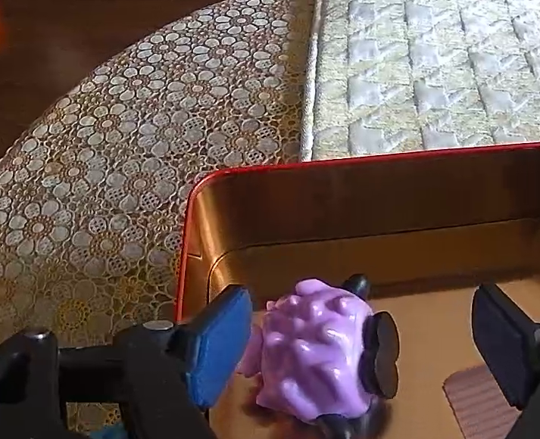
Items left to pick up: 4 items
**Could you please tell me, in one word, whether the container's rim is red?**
Yes

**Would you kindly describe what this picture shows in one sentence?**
A gripper with dark and blue fingers reaches toward a bumpy purple toy with black parts in a red-rimmed, gold-coloured container, with a floral lace-like cloth and a quilted pale mat behind it.

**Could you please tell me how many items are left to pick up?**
4 items

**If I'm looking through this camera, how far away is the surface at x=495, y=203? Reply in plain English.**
It's 24.6 centimeters away.

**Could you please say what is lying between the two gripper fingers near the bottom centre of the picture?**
It is a bumpy purple toy with black parts.

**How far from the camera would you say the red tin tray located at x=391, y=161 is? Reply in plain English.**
It's about 22.4 centimeters away.

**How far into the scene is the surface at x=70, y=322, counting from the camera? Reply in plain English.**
Depth: 26.7 centimeters.

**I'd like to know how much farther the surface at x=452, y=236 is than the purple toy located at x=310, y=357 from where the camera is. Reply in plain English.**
Close to 7.6 centimeters.

